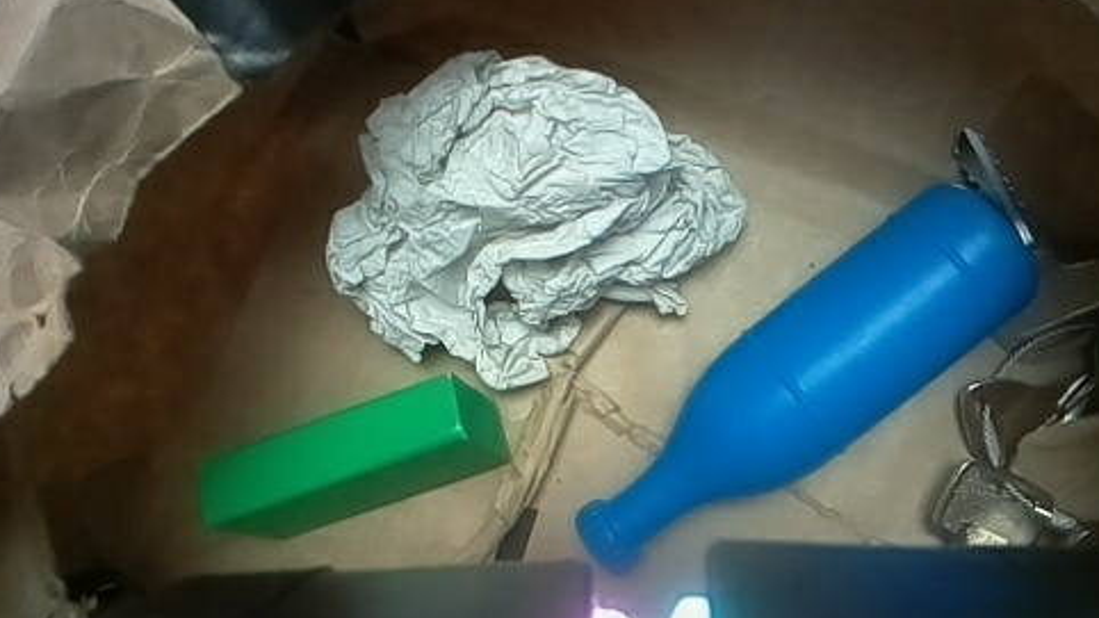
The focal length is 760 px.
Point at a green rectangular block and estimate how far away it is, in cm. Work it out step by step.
Location: (352, 459)
Edges: (198, 514), (498, 411)
Apparent size = √((498 - 198)² + (514 - 411)²) = 317 px
Physical size ≈ 6.8 cm
Depth = focal length · physical size / apparent size = 760 · 6.8 / 317 = 16.3 cm
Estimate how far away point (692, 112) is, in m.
0.186
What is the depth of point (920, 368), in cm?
15.6
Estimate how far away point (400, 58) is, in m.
0.185
